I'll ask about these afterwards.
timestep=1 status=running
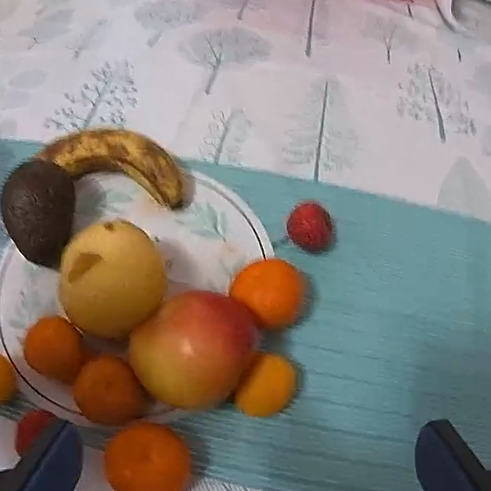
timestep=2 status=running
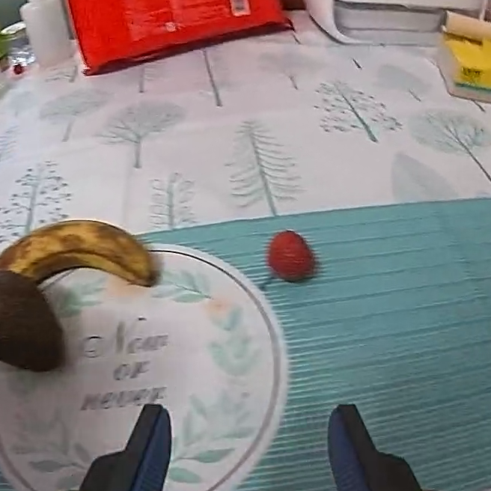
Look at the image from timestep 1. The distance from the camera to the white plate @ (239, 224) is 0.329 metres.
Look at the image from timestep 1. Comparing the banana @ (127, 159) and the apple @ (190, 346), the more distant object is the banana.
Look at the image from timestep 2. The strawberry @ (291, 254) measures 0.030 metres across.
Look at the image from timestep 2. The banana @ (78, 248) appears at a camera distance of 0.311 metres.
